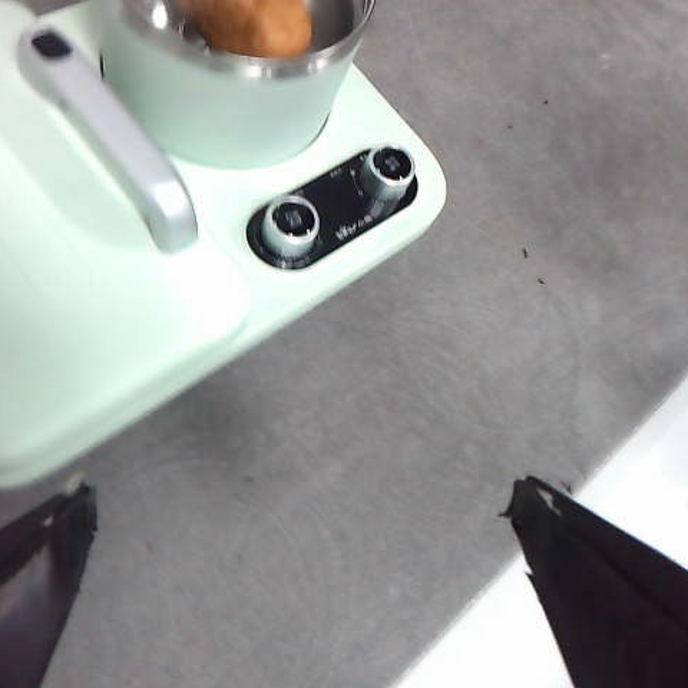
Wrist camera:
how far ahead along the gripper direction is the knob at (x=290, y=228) 0.281 metres
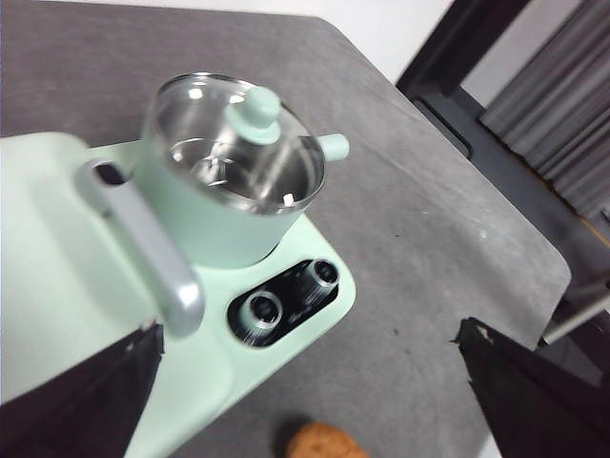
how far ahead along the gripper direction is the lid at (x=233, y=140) 0.260 metres
